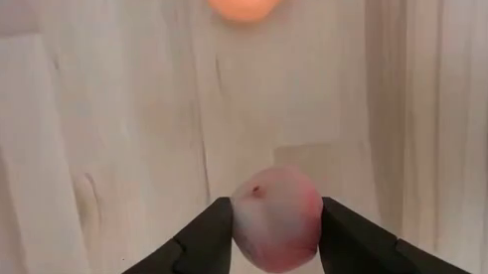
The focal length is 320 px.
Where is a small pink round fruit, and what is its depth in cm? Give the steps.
Position in the image: (276, 199)
Endpoints: (276, 167), (276, 272)
Size in pixels = 272 - 167 = 105 px
Actual size ≈ 3.4 cm
Distance = focal length * actual size / size in pixels = 320 * 3.4 / 105 = 10.4 cm
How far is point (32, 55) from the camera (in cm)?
20.0
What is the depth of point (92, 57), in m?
0.203
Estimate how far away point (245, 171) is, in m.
0.225
